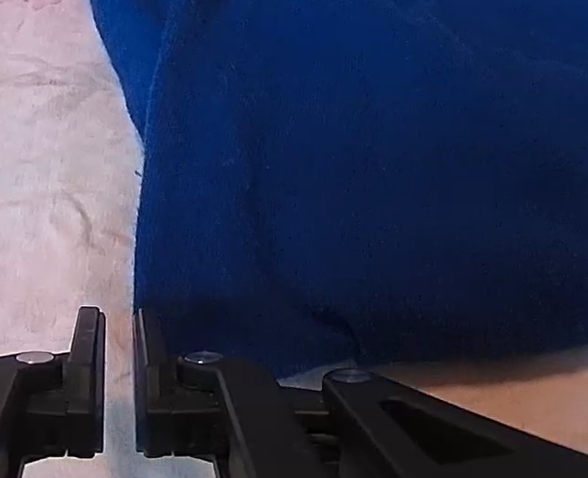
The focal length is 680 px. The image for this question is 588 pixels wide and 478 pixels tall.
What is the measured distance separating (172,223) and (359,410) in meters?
0.115

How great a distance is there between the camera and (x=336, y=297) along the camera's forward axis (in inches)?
6.95

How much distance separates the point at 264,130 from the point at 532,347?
10.9 cm

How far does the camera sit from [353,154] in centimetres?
21.8

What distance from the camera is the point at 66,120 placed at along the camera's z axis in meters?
0.254

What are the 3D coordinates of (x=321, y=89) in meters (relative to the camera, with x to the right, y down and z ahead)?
(0.011, -0.052, 0.238)

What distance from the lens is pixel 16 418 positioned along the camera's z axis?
8.7cm

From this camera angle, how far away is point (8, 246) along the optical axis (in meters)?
0.210

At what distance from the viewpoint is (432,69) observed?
0.246 meters

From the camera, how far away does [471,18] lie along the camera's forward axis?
0.984 feet

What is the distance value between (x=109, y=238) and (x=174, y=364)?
11.4cm

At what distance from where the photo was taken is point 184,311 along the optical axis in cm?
17.4

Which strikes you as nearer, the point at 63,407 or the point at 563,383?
the point at 63,407

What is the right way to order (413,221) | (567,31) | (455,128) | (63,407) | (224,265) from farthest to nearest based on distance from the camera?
1. (567,31)
2. (455,128)
3. (413,221)
4. (224,265)
5. (63,407)

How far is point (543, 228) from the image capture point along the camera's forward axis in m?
0.199

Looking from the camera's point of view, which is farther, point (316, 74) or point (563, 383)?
point (316, 74)

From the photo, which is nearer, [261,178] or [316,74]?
[261,178]

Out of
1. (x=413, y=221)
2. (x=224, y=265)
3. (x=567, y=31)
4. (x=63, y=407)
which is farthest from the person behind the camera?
(x=567, y=31)

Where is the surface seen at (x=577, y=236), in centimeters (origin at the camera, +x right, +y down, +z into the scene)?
(8.8, 0.1, 19.7)

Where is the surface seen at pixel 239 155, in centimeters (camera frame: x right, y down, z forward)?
(-1.7, -2.6, 21.2)

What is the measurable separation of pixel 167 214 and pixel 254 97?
58 millimetres
